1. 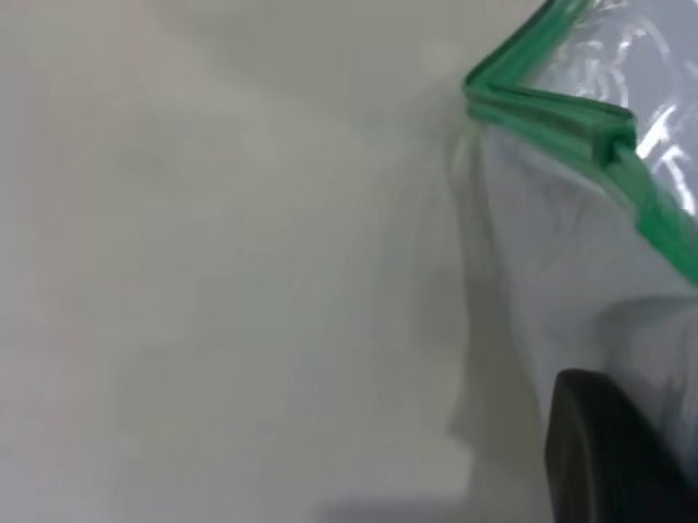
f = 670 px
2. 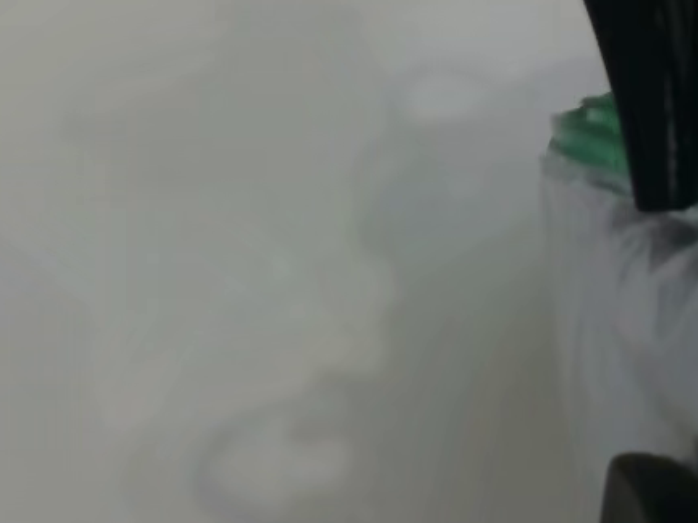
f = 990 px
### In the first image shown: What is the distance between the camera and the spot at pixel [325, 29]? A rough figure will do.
about 28 centimeters

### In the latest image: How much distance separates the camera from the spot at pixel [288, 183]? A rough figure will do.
about 41 centimeters

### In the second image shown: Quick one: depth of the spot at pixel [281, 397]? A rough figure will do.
about 33 centimeters

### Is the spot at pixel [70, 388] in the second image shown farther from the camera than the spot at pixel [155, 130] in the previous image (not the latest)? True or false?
true

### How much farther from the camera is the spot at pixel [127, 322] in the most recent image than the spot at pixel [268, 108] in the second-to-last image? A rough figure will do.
10 centimeters

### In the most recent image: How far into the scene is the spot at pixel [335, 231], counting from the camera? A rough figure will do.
about 39 centimeters

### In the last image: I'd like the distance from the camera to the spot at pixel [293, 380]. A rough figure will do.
about 34 centimeters

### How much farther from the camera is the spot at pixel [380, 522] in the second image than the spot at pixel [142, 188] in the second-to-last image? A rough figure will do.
4 centimeters

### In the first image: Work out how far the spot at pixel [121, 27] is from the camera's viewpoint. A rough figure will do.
about 28 centimeters

